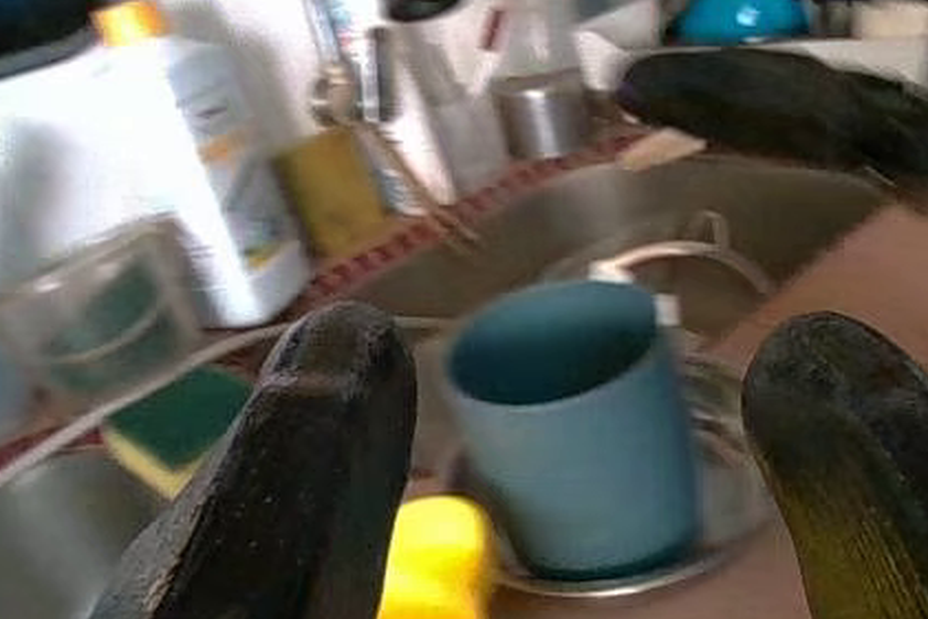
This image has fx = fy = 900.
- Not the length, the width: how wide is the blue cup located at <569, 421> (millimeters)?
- about 76 millimeters
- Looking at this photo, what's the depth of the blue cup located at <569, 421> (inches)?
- about 10.8 inches
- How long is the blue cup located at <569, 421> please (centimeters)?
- about 11.0 centimeters
